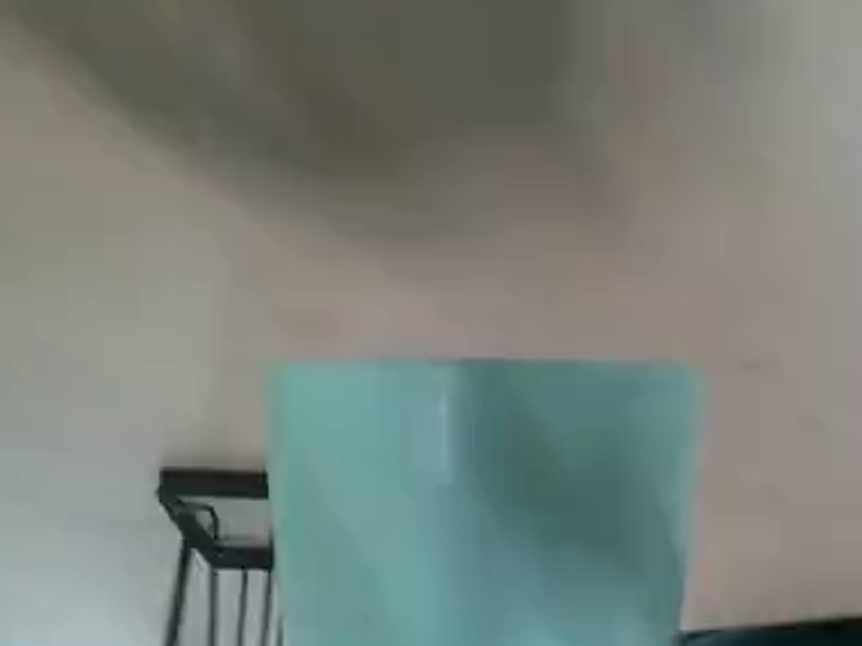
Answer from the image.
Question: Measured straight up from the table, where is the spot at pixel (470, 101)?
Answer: It's 0.0 cm up.

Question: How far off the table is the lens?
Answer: The camera is at 15.2 cm.

